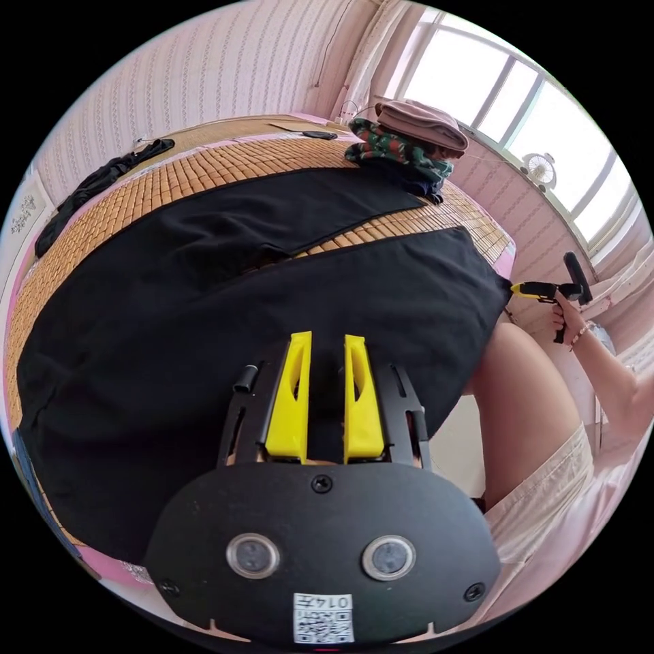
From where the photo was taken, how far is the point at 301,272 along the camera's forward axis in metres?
0.21

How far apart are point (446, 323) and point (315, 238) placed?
222 millimetres

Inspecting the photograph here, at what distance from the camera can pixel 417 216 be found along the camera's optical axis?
1.282ft

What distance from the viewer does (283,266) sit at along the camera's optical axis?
0.21 m

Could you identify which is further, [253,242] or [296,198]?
[296,198]

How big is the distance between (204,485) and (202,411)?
11.5cm

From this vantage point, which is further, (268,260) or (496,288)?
(496,288)

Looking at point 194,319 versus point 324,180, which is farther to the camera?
point 324,180

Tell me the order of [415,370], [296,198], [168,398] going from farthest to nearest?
[296,198], [415,370], [168,398]

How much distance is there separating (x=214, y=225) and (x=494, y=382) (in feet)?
1.74

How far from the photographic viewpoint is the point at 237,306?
0.575 ft

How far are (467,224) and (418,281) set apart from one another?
497 mm

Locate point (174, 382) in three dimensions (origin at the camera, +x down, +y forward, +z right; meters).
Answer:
(0.043, 0.133, -0.138)

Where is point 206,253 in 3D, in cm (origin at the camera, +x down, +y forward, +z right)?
(-9.5, 18.6, -14.6)

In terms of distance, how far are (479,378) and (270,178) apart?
1.944ft

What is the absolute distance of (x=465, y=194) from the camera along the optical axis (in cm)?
74.4

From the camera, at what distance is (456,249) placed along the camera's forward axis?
1.145ft

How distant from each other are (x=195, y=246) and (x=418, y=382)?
305 mm

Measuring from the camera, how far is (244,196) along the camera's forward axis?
0.26 metres

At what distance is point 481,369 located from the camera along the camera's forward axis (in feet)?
1.01

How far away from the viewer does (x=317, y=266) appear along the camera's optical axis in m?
0.22

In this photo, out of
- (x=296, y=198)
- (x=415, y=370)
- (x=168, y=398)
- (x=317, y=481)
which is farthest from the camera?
(x=296, y=198)

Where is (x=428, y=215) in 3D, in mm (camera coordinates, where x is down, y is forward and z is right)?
(-313, 412, 258)
